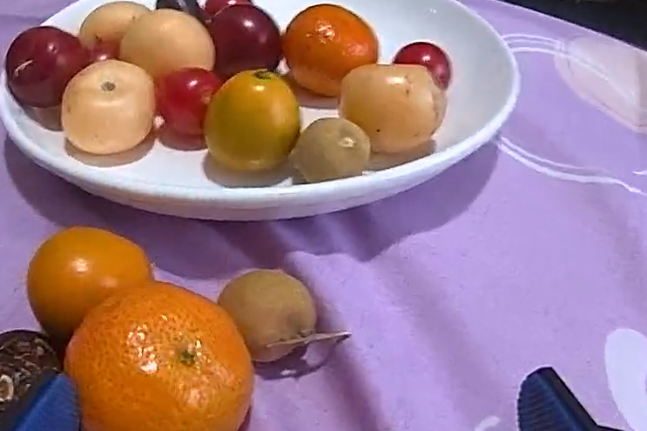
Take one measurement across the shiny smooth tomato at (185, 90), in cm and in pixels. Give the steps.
True size ~ 2.8 cm
Edges: (171, 130), (193, 68)
Size in pixels = sqrt((193 - 171)**2 + (130 - 68)**2) = 66 px
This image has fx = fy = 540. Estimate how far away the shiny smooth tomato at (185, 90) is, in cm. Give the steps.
Depth = focal length * true size / size in pixels = 540 * 2.8 / 66 = 22.9 cm
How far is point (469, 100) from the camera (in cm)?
23.2
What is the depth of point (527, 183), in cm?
22.5
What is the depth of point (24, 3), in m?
0.38
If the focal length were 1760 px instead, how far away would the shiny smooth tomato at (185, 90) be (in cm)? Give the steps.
Depth = focal length * true size / size in pixels = 1760 * 2.8 / 66 = 74.7 cm
